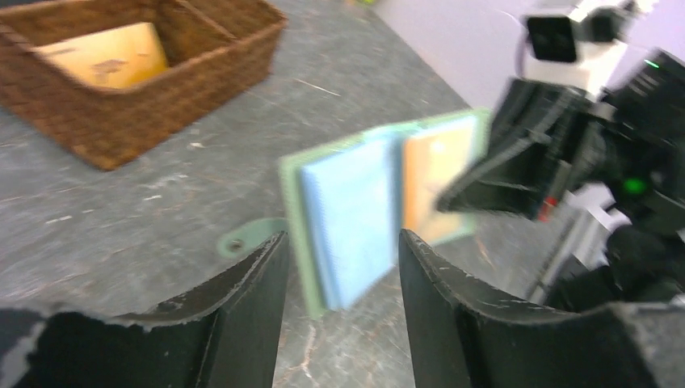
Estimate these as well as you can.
Input: If something were placed exactly halfway between the tan-orange credit card near [436, 151] and the tan credit card near [112, 58], would it appear to the right of the tan-orange credit card near [436, 151]?
Output: no
Input: Turn the image upside down: which of the tan credit card near [112, 58] or the tan-orange credit card near [436, 151] would now appear lower?
Output: the tan credit card
Input: Plotting raw top-origin pixel (x, y) centers on a standard y-up chart, which point sits nearer the chart's bottom, the tan-orange credit card near [436, 151] or the tan credit card near [112, 58]?
Output: the tan credit card
Input: If you extend the line from the tan-orange credit card near [436, 151] through the tan credit card near [112, 58] beyond the tan credit card near [112, 58], does it keep heading left or right horizontally?
Output: left
